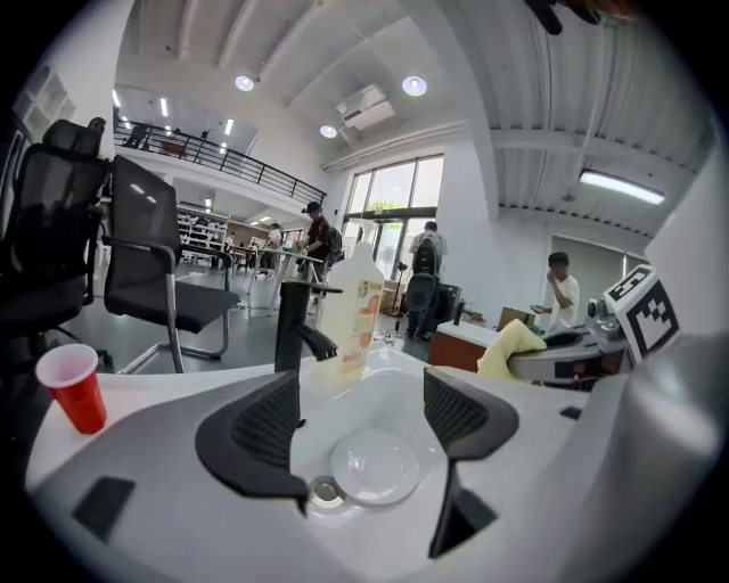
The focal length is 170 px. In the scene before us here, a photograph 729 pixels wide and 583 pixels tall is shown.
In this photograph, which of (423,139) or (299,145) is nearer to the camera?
(423,139)

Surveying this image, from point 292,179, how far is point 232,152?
204.9 cm

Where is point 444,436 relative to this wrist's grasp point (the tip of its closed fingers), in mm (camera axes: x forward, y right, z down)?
(-51, 29, 14)

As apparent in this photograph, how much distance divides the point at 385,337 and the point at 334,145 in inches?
268.31

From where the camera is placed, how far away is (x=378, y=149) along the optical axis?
431.7 cm

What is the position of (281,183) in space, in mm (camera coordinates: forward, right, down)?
(4768, -2585, -3368)

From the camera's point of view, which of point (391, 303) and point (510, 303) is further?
point (391, 303)

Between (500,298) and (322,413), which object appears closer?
(322,413)

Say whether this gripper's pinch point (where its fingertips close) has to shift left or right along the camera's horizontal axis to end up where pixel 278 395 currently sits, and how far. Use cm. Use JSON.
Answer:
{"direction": "left", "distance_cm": 4.5}

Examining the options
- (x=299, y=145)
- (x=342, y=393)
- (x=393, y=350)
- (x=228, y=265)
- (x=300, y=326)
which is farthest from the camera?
(x=299, y=145)

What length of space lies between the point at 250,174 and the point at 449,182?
5320 mm

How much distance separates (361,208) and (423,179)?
2.158m

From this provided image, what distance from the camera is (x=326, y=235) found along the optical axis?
2239mm

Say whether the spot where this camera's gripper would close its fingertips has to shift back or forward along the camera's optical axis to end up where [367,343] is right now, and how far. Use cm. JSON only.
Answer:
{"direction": "forward", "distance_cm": 21.6}

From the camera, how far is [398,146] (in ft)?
13.544

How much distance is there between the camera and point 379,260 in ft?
15.977

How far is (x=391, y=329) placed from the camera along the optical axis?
250.4 cm

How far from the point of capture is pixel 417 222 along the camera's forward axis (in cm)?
418.4

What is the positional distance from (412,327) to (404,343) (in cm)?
50.3

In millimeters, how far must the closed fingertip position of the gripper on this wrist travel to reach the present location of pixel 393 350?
422

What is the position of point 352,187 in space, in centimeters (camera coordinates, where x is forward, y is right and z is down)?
(561.9, -33.5, -359.8)

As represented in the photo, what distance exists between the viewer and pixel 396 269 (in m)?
4.510

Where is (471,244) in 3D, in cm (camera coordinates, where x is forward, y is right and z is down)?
(304.0, 217.5, -87.1)

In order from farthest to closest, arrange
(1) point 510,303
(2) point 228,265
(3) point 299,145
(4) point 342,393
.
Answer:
(3) point 299,145, (1) point 510,303, (2) point 228,265, (4) point 342,393

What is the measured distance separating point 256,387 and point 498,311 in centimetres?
368.2

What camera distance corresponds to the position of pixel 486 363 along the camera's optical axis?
16.8 centimetres

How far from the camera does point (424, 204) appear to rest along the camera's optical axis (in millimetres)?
4035
